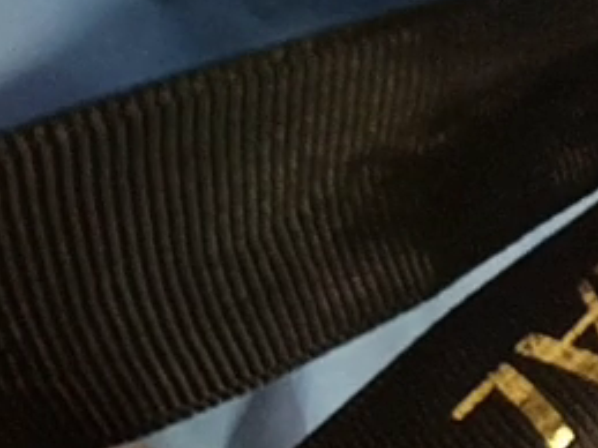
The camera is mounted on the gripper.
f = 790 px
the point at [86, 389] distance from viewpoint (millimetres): 67
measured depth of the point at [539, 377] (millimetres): 71
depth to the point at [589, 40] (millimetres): 90
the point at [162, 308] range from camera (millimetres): 69
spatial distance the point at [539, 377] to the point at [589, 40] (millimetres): 44
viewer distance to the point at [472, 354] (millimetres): 74
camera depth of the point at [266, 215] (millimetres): 72
